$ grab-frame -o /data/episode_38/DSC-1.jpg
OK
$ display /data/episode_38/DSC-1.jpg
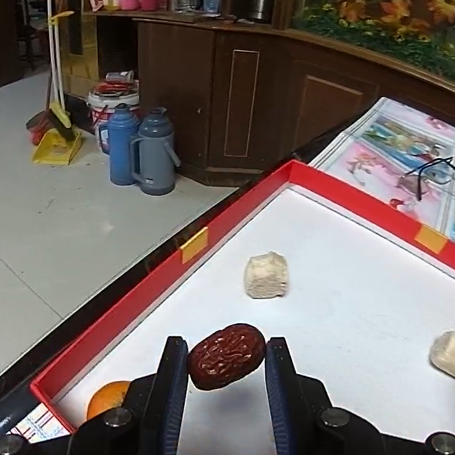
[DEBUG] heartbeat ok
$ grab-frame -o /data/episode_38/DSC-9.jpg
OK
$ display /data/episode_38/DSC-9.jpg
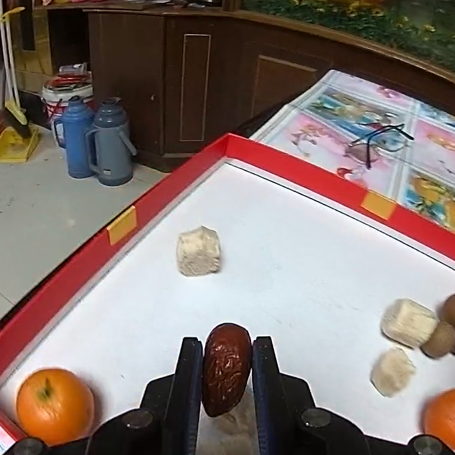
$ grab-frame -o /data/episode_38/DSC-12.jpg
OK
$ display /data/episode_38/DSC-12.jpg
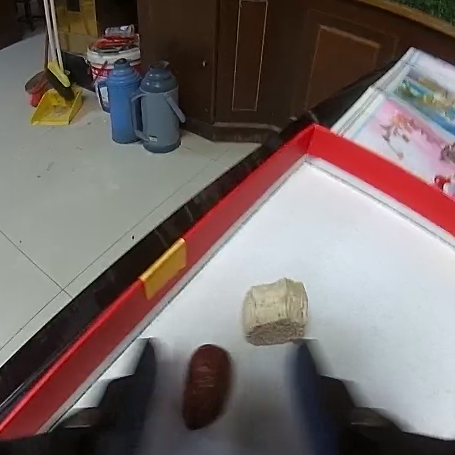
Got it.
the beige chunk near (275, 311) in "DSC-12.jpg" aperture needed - 2.6 centimetres
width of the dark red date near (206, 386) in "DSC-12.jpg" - 1.6 centimetres
